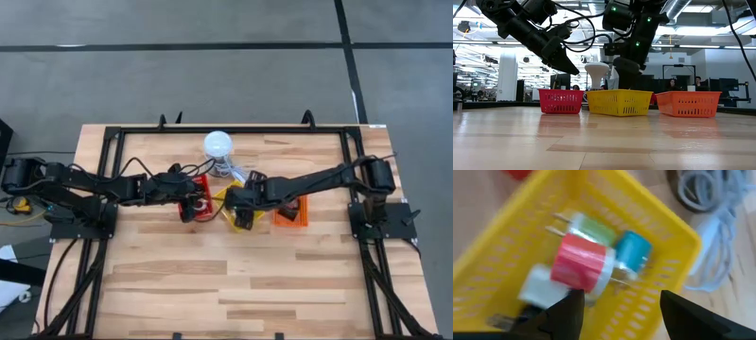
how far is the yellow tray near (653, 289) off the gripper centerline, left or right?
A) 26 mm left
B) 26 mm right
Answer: B
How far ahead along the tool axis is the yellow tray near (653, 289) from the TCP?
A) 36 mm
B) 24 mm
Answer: B
